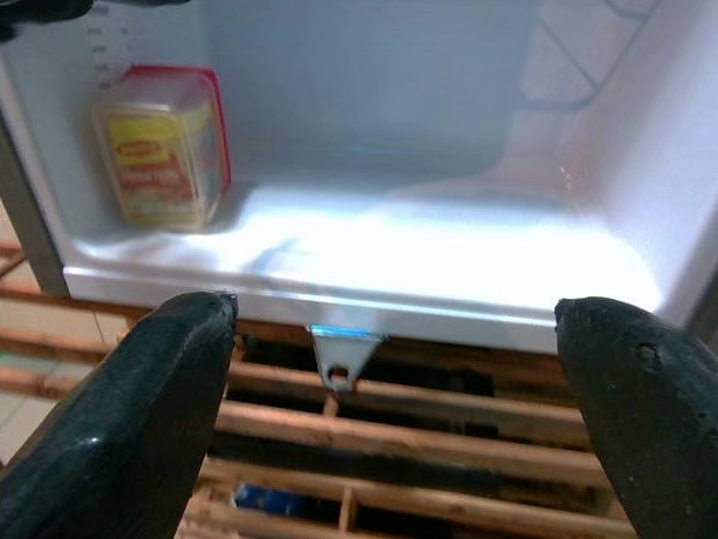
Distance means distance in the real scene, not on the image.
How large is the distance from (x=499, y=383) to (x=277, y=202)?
0.659 ft

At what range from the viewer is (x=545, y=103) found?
0.394m

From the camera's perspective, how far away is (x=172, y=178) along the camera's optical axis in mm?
297

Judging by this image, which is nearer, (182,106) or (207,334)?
(207,334)

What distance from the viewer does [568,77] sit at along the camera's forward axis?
380 mm

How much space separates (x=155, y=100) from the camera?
27.8 cm

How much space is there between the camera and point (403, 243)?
311 mm

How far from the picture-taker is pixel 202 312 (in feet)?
0.259

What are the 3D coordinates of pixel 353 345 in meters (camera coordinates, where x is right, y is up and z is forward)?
(-0.004, -0.045, 0.280)

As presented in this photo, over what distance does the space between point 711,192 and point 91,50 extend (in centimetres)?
35.6

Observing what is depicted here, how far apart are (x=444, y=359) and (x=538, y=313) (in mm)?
65

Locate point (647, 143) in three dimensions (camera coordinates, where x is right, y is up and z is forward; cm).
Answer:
(17.7, 7.7, 28.6)

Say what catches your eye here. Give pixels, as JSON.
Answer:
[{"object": "clear red-lidded tub", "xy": [165, 144]}]

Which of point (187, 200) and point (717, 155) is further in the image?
point (187, 200)

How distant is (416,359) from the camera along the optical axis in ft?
0.963

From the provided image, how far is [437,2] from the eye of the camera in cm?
36.8

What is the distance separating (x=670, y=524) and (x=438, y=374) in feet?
0.768

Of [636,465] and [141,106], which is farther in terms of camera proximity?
[141,106]
